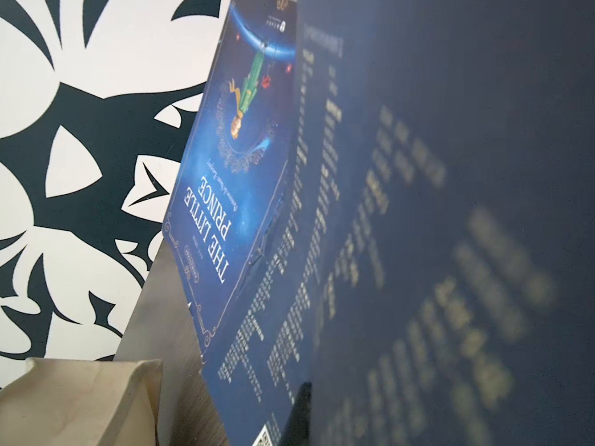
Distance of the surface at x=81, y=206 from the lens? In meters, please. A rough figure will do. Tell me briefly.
From the viewpoint of this photo, the surface at x=81, y=206 is 0.53 meters away.
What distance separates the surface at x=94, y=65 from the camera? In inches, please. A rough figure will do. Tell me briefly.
The distance between the lens and the surface at x=94, y=65 is 17 inches.
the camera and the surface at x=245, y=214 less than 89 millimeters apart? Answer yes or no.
No
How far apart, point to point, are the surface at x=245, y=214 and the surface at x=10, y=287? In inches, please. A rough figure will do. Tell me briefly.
The distance from the surface at x=245, y=214 to the surface at x=10, y=287 is 25 inches.
